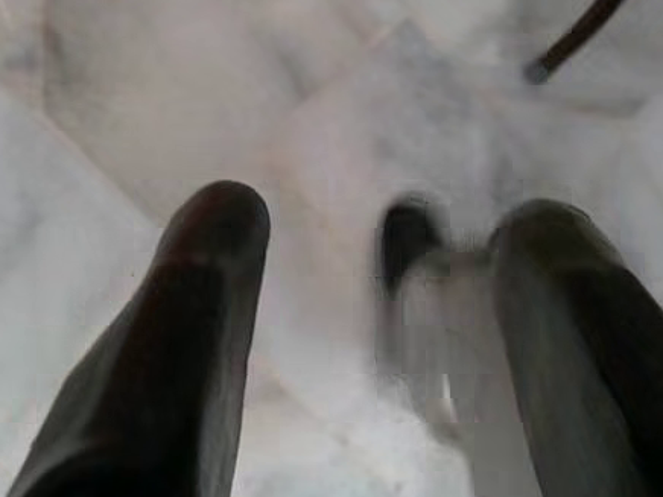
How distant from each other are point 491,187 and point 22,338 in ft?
1.65

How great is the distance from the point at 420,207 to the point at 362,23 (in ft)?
0.65

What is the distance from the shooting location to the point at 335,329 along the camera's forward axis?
64.9 cm

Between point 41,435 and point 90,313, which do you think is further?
point 90,313

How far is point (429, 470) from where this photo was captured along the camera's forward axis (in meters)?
0.68

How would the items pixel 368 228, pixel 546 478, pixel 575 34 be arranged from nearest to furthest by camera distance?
pixel 546 478 < pixel 575 34 < pixel 368 228

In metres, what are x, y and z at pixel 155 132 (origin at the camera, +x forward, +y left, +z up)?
(0.613, 0.176, 0.116)

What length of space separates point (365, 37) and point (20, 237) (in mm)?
402

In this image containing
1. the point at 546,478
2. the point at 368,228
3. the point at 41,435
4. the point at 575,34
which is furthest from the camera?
the point at 368,228

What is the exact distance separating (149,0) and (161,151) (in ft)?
0.49

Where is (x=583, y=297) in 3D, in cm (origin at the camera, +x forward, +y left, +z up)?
(7.3, -2.9, -0.6)

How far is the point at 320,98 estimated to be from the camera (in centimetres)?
62.3

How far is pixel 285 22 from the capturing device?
24.09 inches

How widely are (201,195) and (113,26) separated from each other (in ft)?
1.89

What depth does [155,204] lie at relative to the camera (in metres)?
0.62

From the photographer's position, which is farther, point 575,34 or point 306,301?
point 306,301

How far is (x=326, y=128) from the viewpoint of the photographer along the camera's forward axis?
0.63 m

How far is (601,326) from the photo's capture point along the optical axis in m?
0.07

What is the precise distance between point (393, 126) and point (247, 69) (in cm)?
16.0

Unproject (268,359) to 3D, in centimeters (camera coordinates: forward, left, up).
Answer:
(64.4, 6.5, -11.3)

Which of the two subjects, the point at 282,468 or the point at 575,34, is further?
the point at 282,468

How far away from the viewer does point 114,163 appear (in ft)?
2.01

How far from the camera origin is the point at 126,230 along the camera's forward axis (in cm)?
62.1
